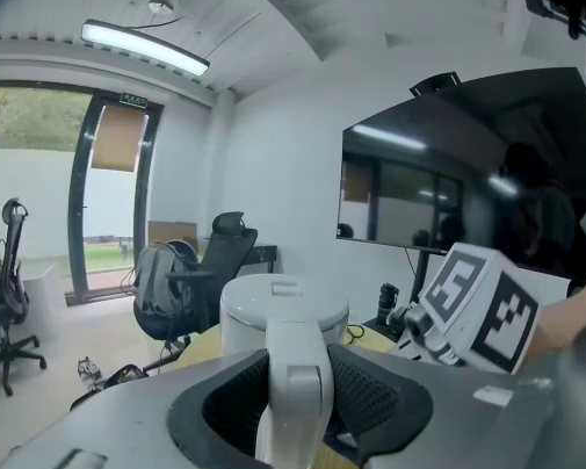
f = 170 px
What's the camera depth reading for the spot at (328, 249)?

4.2 feet.

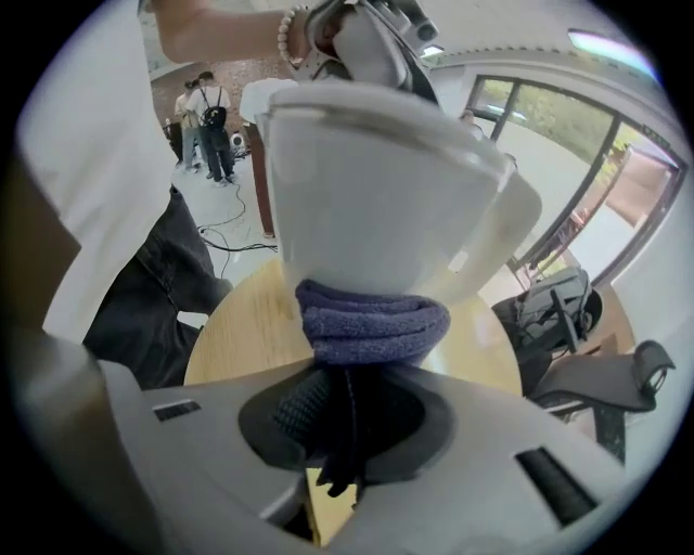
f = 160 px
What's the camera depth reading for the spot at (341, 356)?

0.3 feet.

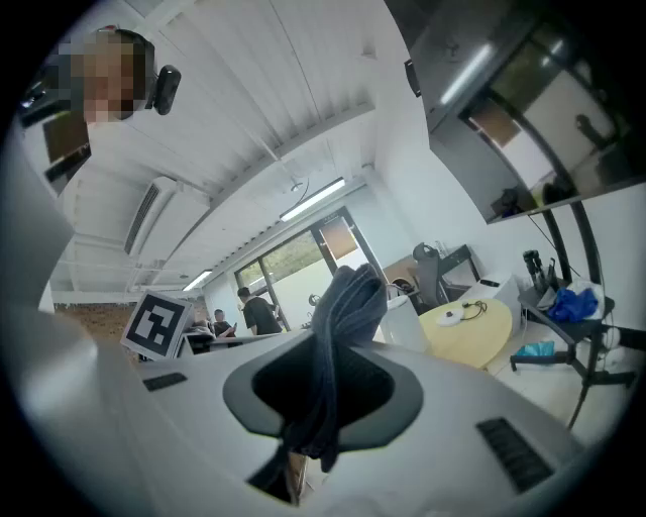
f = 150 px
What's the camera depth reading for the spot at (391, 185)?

7.5 feet.

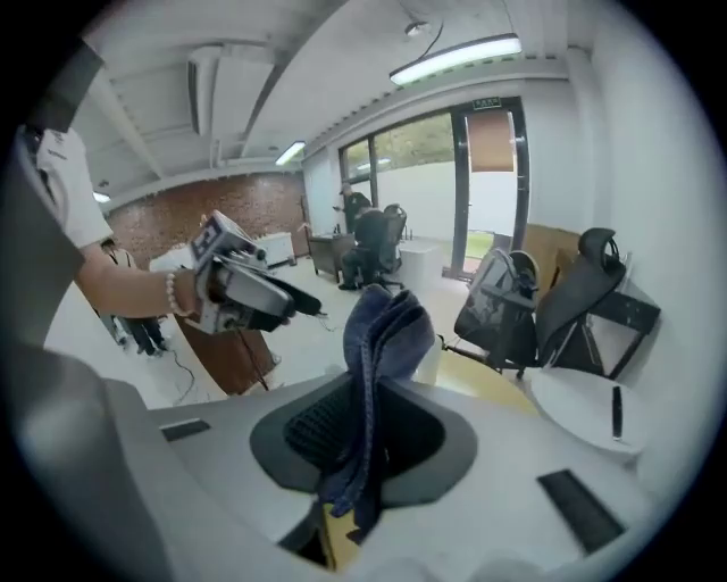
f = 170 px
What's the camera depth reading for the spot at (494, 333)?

2.3 feet.

